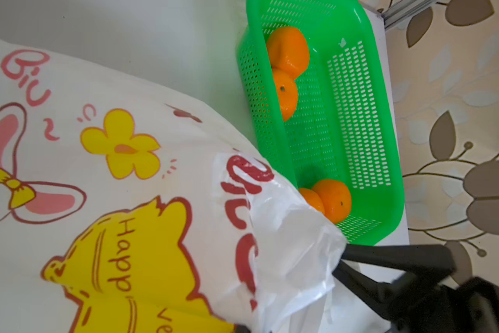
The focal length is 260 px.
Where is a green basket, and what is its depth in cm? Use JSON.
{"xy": [336, 140], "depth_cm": 51.7}
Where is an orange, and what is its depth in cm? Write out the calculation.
Position in the image: (330, 189)
Opposite edges: (325, 179), (345, 218)
Size in pixels = sqrt((345 - 325)**2 + (218 - 179)**2) = 44 px
Real size ~ 7.0 cm
Depth = focal length * real size / size in pixels = 260 * 7.0 / 44 = 41.4 cm
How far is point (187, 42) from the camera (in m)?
0.359
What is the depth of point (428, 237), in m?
0.676
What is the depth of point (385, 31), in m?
0.729
